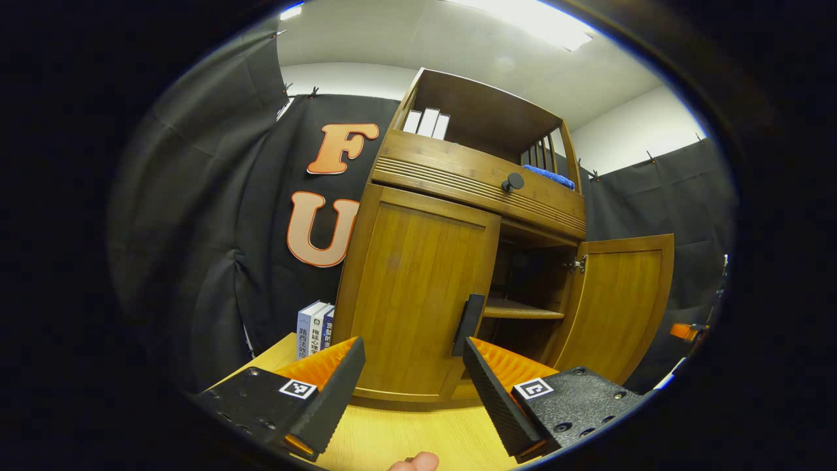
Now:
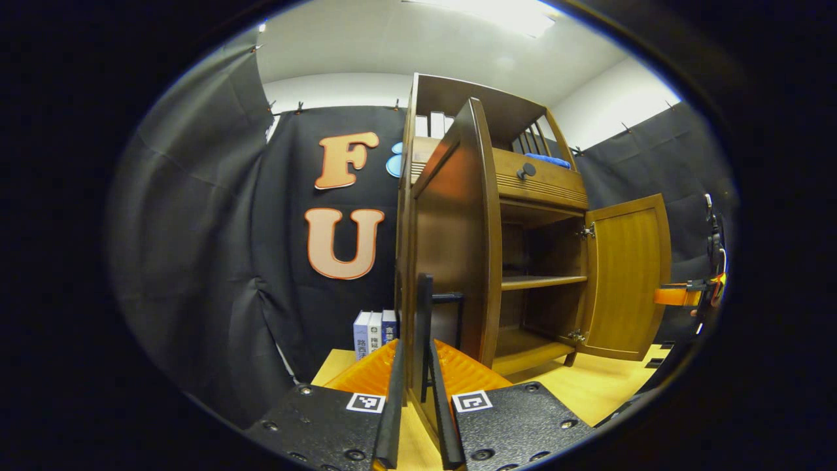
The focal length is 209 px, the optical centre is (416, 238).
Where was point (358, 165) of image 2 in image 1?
[352, 154]
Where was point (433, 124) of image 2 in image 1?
[424, 121]
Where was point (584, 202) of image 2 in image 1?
[580, 230]
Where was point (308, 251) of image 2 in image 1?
[287, 232]
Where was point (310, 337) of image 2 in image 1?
[275, 316]
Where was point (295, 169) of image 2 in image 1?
[294, 151]
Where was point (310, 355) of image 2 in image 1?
[274, 334]
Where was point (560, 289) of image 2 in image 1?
[533, 323]
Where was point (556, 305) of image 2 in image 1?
[524, 336]
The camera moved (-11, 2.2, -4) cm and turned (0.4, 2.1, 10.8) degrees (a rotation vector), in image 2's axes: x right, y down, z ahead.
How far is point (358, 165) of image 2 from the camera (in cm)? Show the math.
Same point in image 1: (352, 154)
Lens distortion: too large to triangulate
Depth: about 80.1 cm
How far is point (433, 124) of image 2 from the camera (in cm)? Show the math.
Same point in image 1: (424, 121)
Lens distortion: too large to triangulate
Depth: about 53.2 cm
